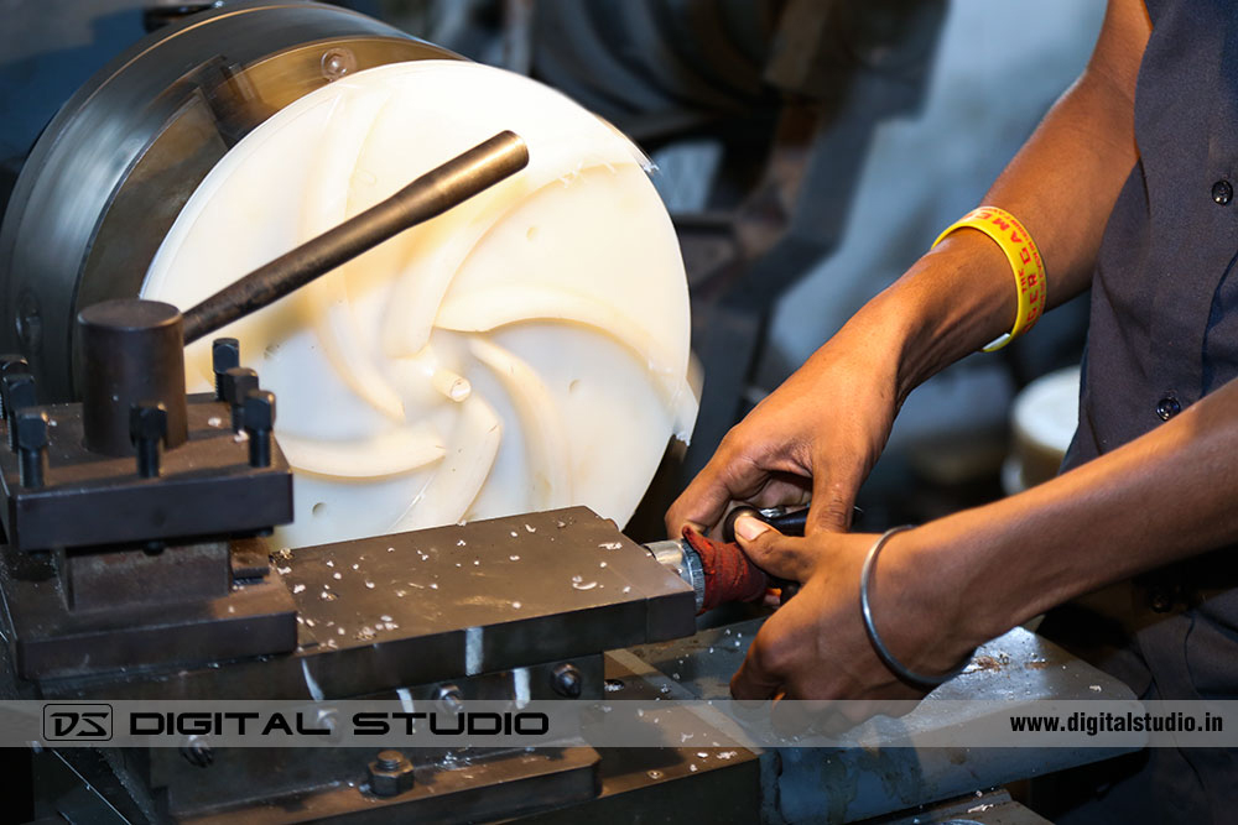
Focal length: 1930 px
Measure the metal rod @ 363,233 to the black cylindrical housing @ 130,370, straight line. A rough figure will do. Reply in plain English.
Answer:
Straight-line distance, the metal rod @ 363,233 to the black cylindrical housing @ 130,370: 131 millimeters.
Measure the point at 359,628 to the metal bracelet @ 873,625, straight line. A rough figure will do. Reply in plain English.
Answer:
Straight-line distance, the point at 359,628 to the metal bracelet @ 873,625: 246 millimeters.
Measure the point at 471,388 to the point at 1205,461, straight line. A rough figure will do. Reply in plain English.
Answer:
Straight-line distance, the point at 471,388 to the point at 1205,461: 359 millimeters.
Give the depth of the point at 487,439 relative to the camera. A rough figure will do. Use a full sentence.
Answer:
The point at 487,439 appears at a camera distance of 992 millimeters.
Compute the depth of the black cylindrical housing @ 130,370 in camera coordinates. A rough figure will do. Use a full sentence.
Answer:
The camera sees the black cylindrical housing @ 130,370 at a depth of 797 millimeters.
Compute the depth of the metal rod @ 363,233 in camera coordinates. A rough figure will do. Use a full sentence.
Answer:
The z-distance from the camera to the metal rod @ 363,233 is 873 millimeters.
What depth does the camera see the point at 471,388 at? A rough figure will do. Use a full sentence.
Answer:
The camera is separated from the point at 471,388 by 980 millimeters.
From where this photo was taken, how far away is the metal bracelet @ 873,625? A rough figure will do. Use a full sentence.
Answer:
The photo places the metal bracelet @ 873,625 at a depth of 916 millimeters.
